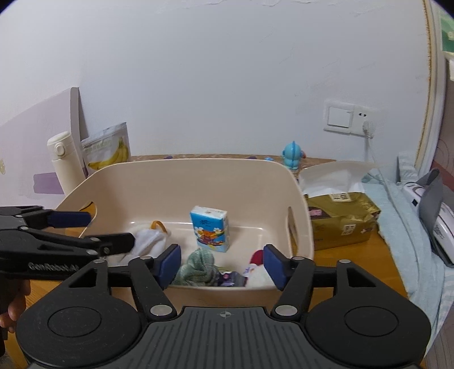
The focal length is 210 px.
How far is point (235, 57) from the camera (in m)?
0.461
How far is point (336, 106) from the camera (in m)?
0.489
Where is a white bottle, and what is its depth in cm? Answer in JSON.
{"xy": [62, 149], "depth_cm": 32.9}
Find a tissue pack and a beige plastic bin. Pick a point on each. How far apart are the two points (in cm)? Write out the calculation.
Tissue pack: at (210, 223), depth ≈ 27.7 cm
Beige plastic bin: at (259, 194), depth ≈ 31.3 cm
Difference in the image plane ≈ 8.0 cm
Depth difference = 31.3 − 27.7 = 3.6 cm
Straight-line distance = √(difference in the image plane² + depth difference²) = √(8.0² + 3.6²) = 8.8 cm
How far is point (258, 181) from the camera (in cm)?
30.4
